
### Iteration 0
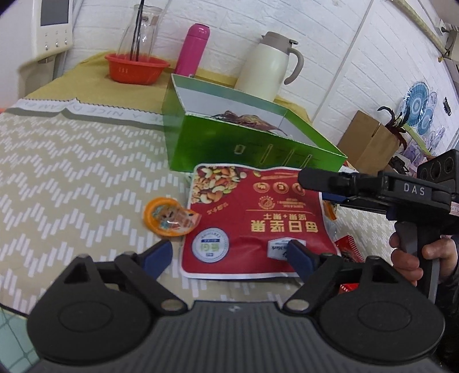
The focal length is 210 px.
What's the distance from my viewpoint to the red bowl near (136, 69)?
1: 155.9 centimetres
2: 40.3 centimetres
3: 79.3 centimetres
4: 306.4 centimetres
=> 2

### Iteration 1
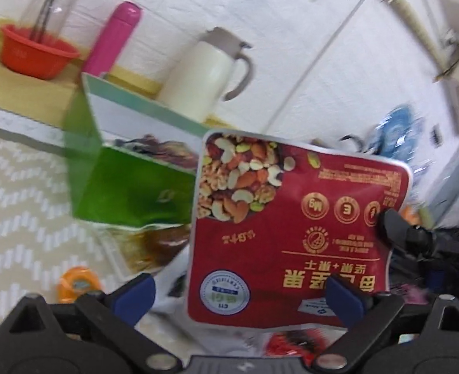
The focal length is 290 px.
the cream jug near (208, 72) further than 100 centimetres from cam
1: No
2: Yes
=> 1
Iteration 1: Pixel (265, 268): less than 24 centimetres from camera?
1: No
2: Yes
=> 2
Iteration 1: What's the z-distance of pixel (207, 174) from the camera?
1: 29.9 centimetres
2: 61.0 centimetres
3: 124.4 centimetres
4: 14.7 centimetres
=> 4

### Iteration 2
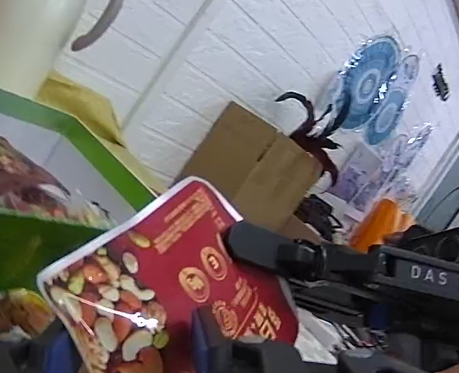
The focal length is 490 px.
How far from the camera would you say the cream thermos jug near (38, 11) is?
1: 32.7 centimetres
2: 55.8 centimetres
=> 2
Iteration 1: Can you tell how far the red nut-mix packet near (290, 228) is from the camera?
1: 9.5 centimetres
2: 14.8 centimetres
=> 2

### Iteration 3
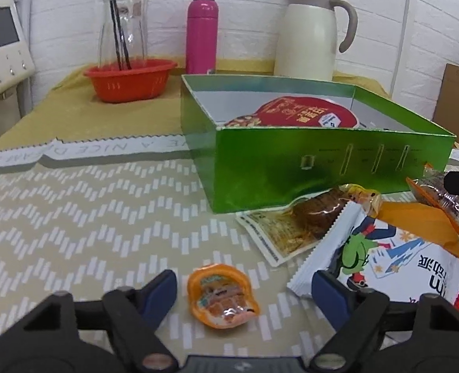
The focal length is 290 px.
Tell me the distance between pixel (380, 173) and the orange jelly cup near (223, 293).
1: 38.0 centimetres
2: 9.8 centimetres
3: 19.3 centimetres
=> 3
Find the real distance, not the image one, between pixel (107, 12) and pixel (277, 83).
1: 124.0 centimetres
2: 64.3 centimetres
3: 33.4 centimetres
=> 3
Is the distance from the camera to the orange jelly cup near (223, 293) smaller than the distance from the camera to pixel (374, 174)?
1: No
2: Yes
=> 2

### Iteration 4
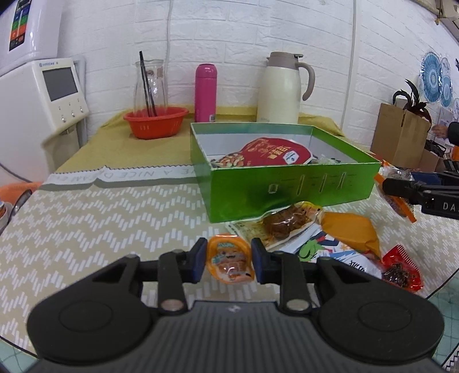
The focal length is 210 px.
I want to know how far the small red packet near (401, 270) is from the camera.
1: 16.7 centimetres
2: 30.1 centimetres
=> 1
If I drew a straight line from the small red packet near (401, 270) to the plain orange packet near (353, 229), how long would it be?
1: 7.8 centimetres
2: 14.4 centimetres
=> 1
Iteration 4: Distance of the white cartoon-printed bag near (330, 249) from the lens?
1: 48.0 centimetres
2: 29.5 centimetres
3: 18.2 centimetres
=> 3
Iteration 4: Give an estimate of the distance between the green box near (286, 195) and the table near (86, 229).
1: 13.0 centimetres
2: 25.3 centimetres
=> 2
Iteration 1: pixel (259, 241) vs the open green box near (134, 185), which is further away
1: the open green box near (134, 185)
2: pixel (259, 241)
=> 1
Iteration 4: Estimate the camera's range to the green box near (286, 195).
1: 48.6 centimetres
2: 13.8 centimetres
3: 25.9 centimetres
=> 3
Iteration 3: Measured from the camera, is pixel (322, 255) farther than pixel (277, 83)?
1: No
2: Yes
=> 1
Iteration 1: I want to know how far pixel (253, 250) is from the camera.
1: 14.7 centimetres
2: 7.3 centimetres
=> 1
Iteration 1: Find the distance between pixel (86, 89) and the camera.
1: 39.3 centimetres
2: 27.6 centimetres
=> 2
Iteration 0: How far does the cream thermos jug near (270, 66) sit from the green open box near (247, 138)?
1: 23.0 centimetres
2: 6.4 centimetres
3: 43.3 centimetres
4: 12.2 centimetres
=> 3
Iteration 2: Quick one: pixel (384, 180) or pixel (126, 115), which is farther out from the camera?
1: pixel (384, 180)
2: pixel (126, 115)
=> 1
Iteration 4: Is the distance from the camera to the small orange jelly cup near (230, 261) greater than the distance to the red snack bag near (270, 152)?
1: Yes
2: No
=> 2
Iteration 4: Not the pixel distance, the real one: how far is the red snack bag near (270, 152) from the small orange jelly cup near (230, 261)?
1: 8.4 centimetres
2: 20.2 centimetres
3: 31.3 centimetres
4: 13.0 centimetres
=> 2
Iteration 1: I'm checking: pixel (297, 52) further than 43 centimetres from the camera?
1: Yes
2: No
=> 1
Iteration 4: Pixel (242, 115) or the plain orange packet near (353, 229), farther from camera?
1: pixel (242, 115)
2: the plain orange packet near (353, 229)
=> 1
